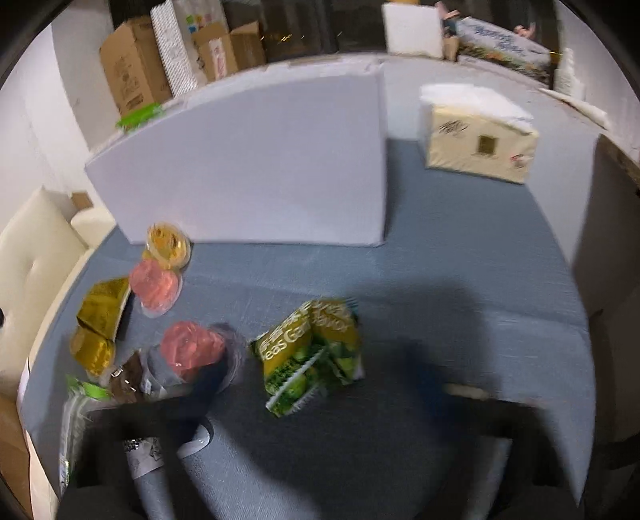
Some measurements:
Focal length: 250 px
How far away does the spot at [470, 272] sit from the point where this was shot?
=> ~146 mm
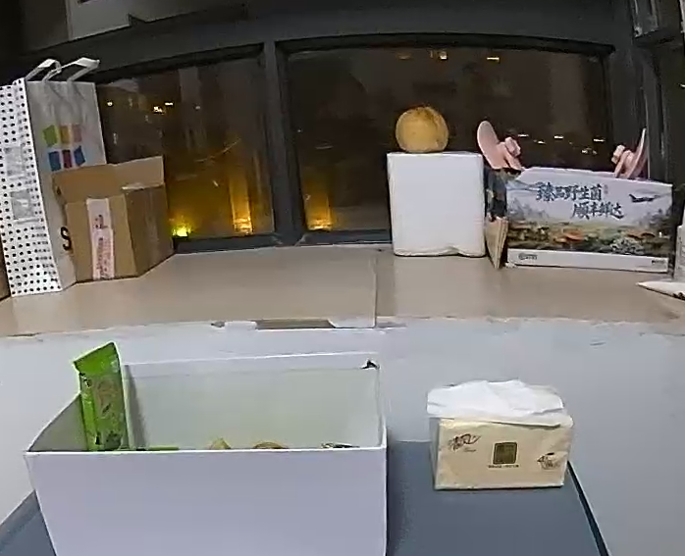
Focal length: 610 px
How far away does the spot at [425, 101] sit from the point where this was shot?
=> ~1185 mm
